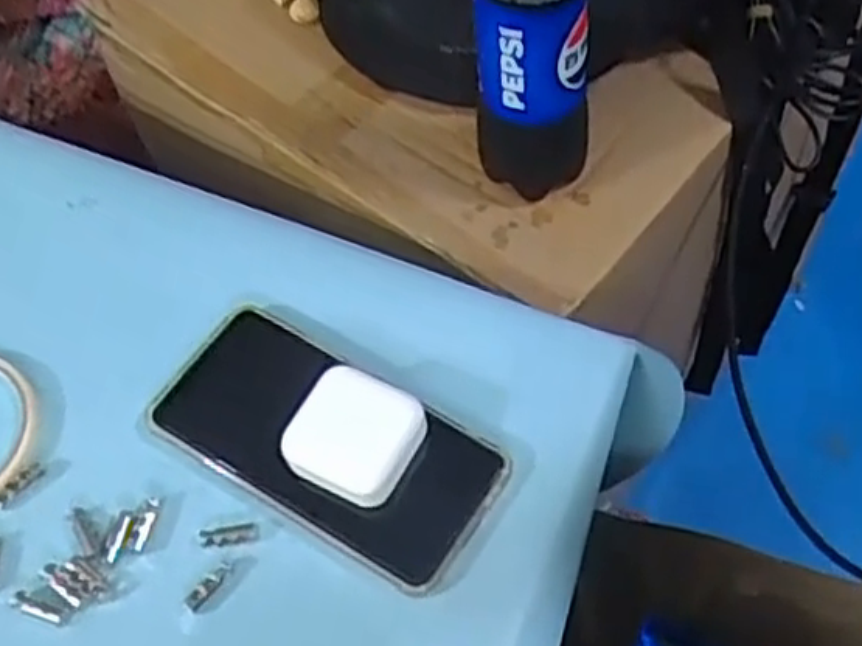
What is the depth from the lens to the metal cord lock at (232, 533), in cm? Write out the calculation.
Edge pixels: (199, 540), (259, 531)
Real span across the view: about 2.8 cm
Apparent span = sqrt((259 - 199)^2 + (540 - 531)^2) = 61 px
Focal length: about 1010 px
Distance from the camera = focal length * real span / apparent span = 1010 * 2.8 / 61 = 46.4 cm
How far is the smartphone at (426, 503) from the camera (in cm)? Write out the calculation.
Edge pixels: (195, 357), (469, 531)
Real span across the view: about 15.4 cm
Apparent span = sqrt((469 - 195)^2 + (531 - 357)^2) = 325 px
Distance from the camera = focal length * real span / apparent span = 1010 * 15.4 / 325 = 47.9 cm
